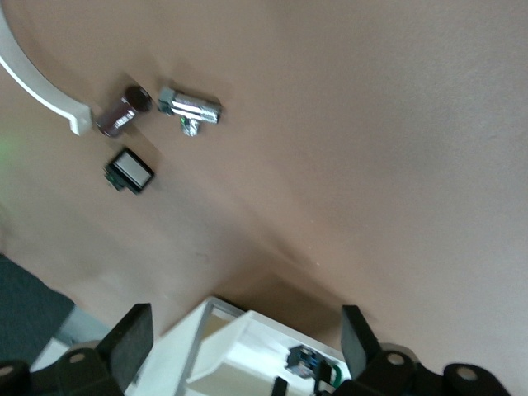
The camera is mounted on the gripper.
Starting from the current fingertip position, how should the arm move in the gripper frame to reach the point seen at (304, 361)?
Answer:
Right: 61 millimeters, then down: 181 millimeters, then forward: 257 millimeters.
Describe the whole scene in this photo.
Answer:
The camera looks at a plain beige-brown surface with a few small items on it, including a shiny metal fitting, a dark cylinder and a small black piece with a grey face. A white curved piece comes in from the upper left corner. Along the bottom are black gripper parts and a white open container with something dark inside.
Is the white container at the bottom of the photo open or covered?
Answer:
Open
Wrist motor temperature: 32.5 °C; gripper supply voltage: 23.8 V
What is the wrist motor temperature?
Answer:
32.5 °C
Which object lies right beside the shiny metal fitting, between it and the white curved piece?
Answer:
A small dark cylinder
